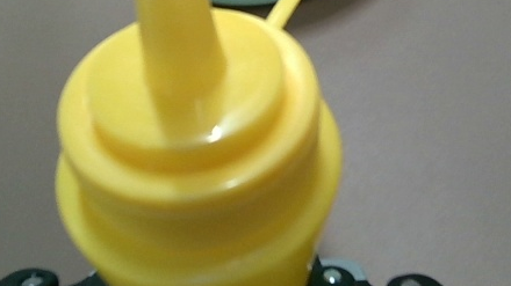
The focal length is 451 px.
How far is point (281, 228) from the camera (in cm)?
7.9
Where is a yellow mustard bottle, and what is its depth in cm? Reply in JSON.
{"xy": [196, 180], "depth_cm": 6.8}
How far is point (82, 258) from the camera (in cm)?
21.2
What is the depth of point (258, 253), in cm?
7.7
